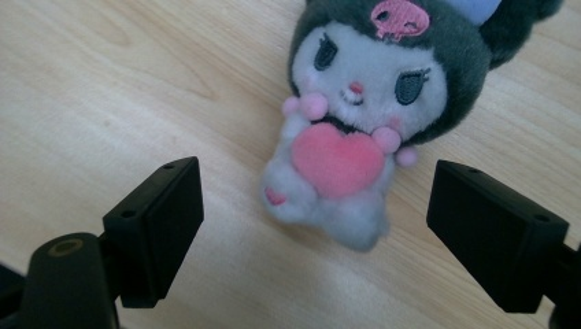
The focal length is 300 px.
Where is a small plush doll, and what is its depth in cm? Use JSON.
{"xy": [392, 59], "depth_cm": 9.7}
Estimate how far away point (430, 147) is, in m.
0.149
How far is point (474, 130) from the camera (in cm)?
14.8
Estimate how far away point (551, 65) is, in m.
0.144
